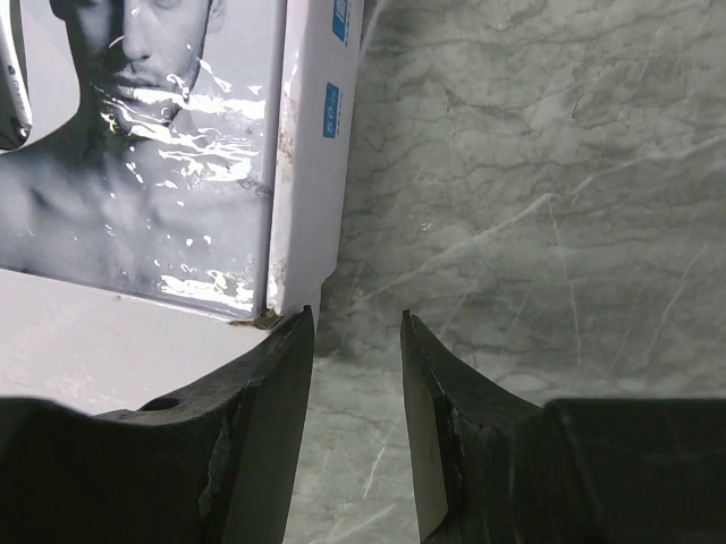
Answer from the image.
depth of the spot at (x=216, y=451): 6.2 centimetres
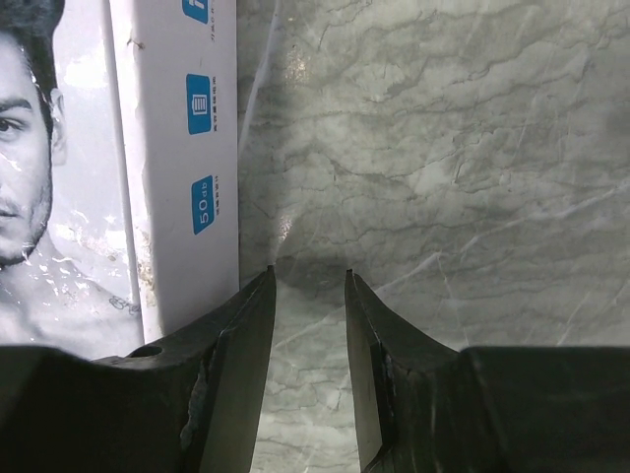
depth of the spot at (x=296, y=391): 17.7 centimetres
